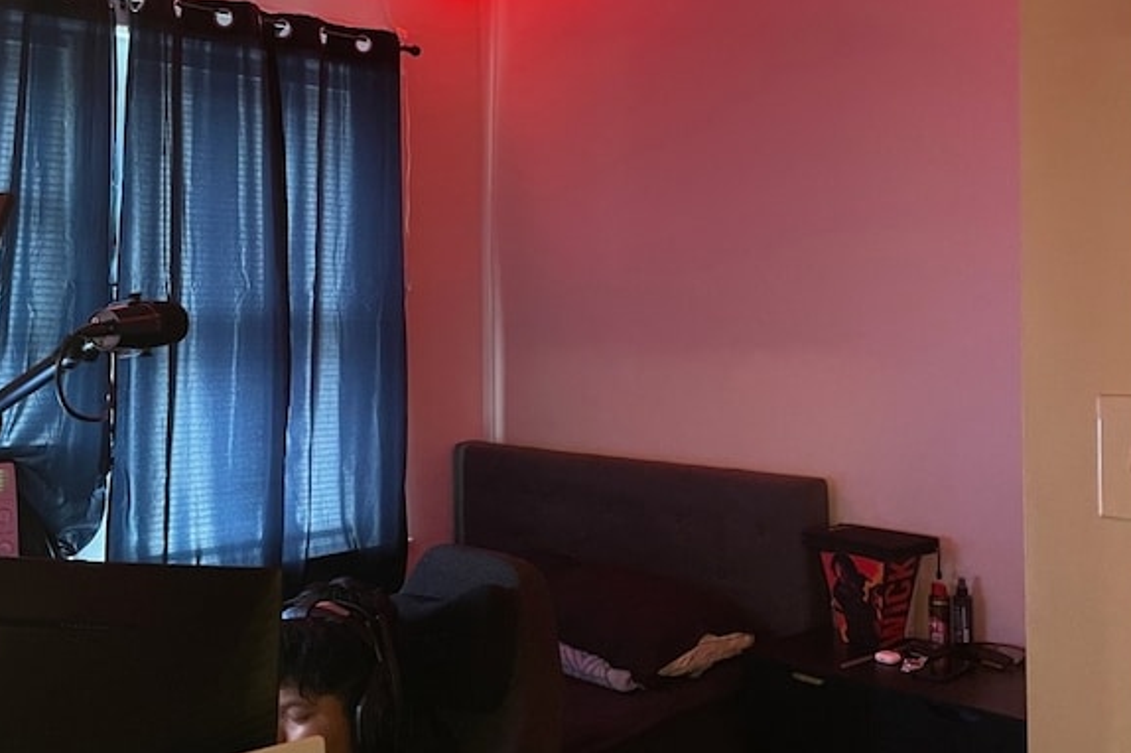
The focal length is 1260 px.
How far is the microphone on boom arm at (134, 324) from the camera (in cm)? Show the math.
Endpoints: (71, 334), (187, 334)
Physical span ≈ 12.3 cm
Apparent span = 187 - 71 = 116 px
Depth = focal length · physical span / apparent span = 1260 · 12.3 / 116 = 133.6 cm
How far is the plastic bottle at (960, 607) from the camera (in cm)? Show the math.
Endpoints: (961, 576), (962, 646)
Physical span ≈ 16.2 cm
Apparent span = √((962 - 961)² + (646 - 576)²) = 70 px
Depth = focal length · physical span / apparent span = 1260 · 16.2 / 70 = 291.6 cm
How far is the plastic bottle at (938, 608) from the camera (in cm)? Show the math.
Endpoints: (938, 570), (938, 646)
Physical span ≈ 17.9 cm
Apparent span = 646 - 570 = 76 px
Depth = focal length · physical span / apparent span = 1260 · 17.9 / 76 = 296.8 cm
